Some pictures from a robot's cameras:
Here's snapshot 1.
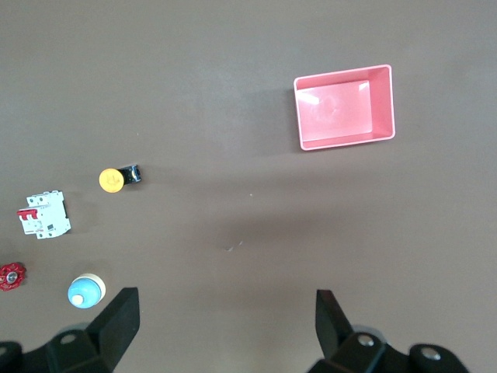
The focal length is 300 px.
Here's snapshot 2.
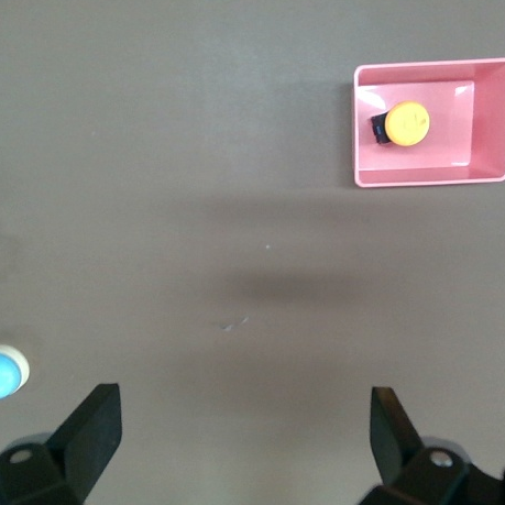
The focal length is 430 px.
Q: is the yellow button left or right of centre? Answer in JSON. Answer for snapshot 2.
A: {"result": "right"}
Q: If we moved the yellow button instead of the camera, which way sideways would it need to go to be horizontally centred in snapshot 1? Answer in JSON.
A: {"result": "right"}
